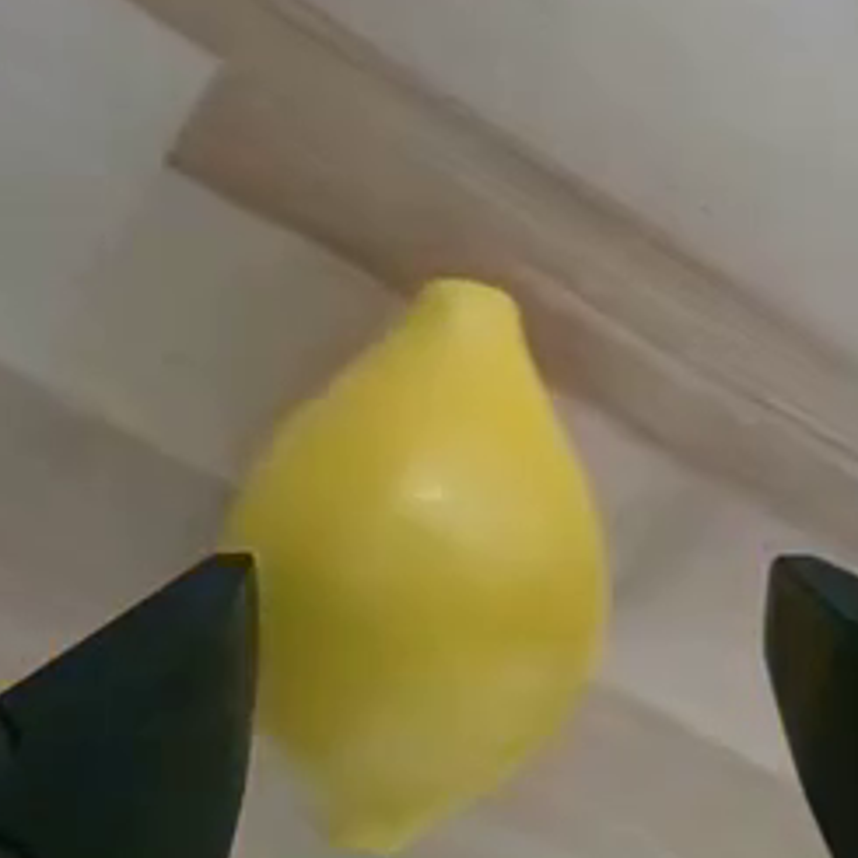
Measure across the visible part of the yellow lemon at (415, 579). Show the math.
Physical span ≈ 5.4 cm
Edge pixels: (332, 378), (499, 783)
Span in the image = √((499 − 332)² + (783 − 378)²) = 438 px
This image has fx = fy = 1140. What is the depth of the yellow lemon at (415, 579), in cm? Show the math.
Distance = focal length × physical span / span in the image = 1140 × 5.4 / 438 = 14.1 cm
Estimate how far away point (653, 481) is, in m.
0.159
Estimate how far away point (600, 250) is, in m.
0.148
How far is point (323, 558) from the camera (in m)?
0.131
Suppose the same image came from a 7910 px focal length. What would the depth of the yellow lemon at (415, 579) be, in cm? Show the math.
Distance = focal length × physical span / span in the image = 7910 × 5.4 / 438 = 97.5 cm
